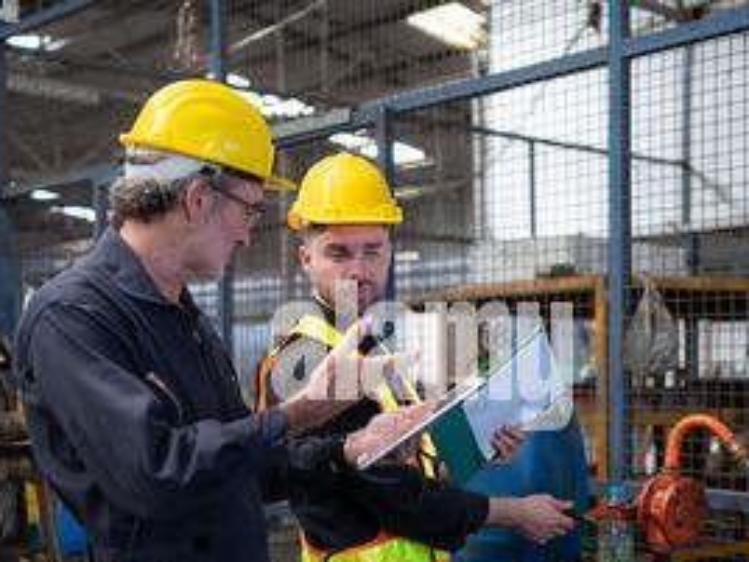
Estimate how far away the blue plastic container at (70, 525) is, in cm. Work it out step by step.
Opposite edges: (59, 498), (65, 557)
Real size ≈ 30.6 cm
Size in the image = √((65 - 59)² + (557 - 498)²) = 59 px
Focal length ≈ 1060 px
Distance from the camera = focal length × real size / size in the image = 1060 × 30.6 / 59 = 549.8 cm
